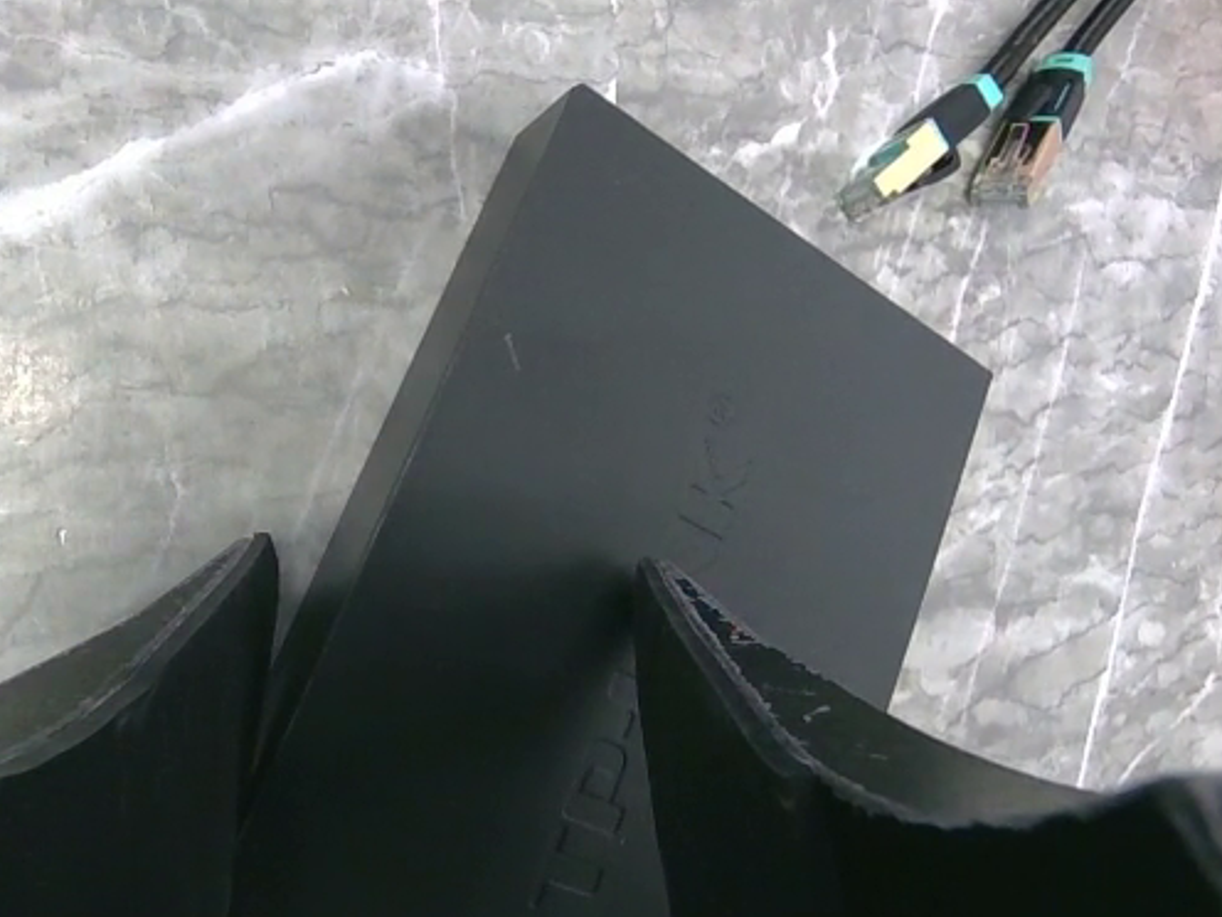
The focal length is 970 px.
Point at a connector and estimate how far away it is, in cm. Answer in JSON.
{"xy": [1033, 131], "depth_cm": 21.5}
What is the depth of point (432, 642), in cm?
13.9
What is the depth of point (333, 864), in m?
0.13
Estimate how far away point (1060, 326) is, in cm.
22.9
